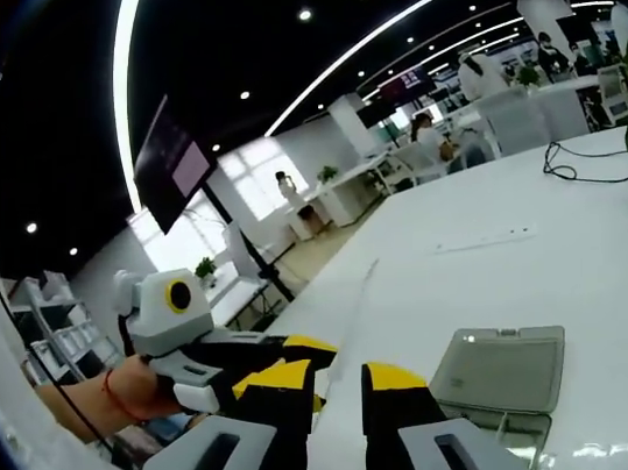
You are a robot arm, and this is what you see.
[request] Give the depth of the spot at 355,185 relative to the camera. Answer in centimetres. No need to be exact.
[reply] 423 cm
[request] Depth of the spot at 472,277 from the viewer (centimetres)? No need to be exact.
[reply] 39 cm
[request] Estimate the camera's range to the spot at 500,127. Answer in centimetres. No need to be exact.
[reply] 74 cm
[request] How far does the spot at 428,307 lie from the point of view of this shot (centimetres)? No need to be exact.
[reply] 41 cm
